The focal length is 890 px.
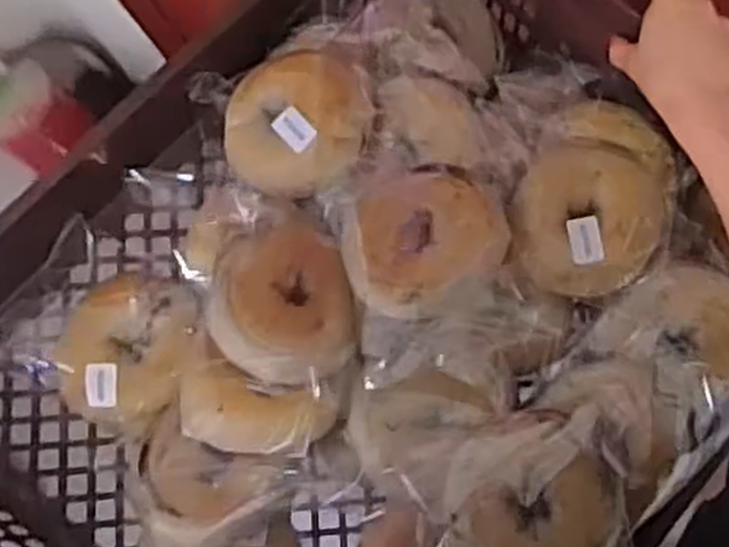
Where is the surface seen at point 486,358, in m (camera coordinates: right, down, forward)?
(0.084, 0.058, 0.607)

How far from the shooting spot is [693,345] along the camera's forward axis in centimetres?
59.1

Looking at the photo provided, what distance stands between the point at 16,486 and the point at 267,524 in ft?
0.57

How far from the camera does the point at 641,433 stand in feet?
1.80

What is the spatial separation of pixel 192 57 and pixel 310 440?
300 mm

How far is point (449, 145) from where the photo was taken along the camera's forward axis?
636 millimetres

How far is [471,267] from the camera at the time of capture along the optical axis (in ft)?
1.80

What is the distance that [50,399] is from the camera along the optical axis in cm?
67.5

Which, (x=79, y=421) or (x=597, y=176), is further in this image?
(x=79, y=421)

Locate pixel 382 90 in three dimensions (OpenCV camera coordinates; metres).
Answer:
(0.014, -0.132, 0.654)

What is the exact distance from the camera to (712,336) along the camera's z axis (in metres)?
0.59

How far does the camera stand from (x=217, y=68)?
701mm

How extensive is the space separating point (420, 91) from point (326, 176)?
9.5 centimetres

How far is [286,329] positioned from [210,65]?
0.777ft

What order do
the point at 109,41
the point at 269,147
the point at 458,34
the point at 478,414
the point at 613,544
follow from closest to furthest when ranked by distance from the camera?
the point at 613,544 < the point at 478,414 < the point at 269,147 < the point at 458,34 < the point at 109,41

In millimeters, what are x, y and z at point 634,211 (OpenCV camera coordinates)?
(180, -42, 580)

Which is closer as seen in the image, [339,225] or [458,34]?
[339,225]

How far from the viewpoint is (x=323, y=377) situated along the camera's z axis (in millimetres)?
579

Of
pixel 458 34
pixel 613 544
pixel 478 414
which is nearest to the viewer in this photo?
pixel 613 544

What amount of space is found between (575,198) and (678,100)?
9.4 cm

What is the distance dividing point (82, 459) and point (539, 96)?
418 millimetres

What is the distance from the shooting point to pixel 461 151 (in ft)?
2.08
